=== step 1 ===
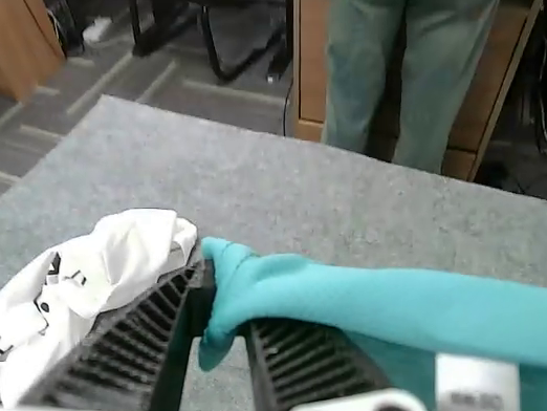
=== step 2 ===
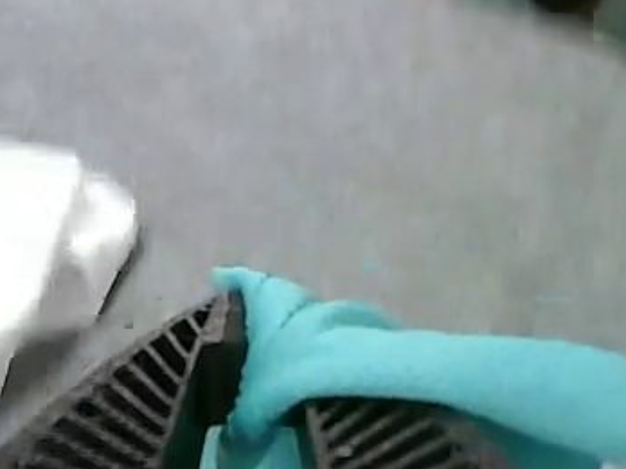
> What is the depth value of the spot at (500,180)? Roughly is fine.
36 centimetres
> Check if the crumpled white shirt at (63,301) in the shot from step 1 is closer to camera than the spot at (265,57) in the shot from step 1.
yes
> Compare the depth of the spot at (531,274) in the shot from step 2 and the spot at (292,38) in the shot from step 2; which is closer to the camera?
the spot at (531,274) in the shot from step 2
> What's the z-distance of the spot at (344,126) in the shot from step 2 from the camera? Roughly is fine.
37 centimetres
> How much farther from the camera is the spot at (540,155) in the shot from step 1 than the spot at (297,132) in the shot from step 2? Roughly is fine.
110 centimetres
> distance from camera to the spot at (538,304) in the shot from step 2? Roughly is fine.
32 centimetres
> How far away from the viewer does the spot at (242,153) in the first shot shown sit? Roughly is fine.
62 centimetres
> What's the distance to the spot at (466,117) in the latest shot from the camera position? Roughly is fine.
38 centimetres
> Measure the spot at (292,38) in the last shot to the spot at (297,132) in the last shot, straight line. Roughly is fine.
6 centimetres
